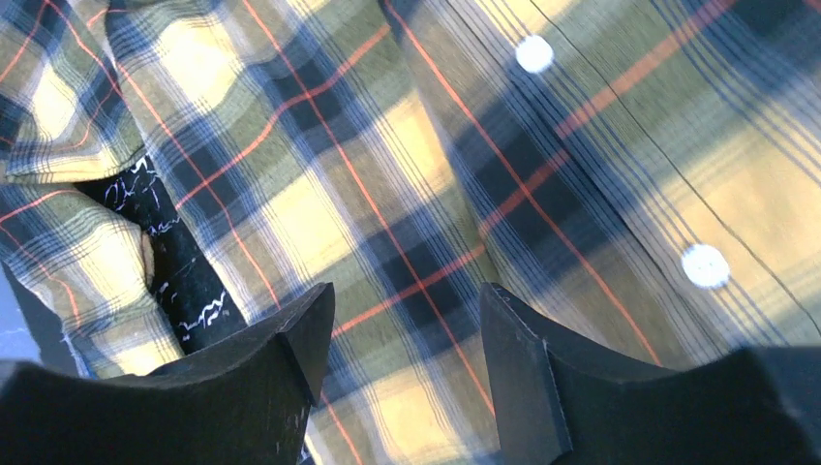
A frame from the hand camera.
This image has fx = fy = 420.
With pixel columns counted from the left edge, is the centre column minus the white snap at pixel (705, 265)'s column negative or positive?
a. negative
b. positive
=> a
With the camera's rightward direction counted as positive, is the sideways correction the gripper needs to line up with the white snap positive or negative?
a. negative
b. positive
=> b
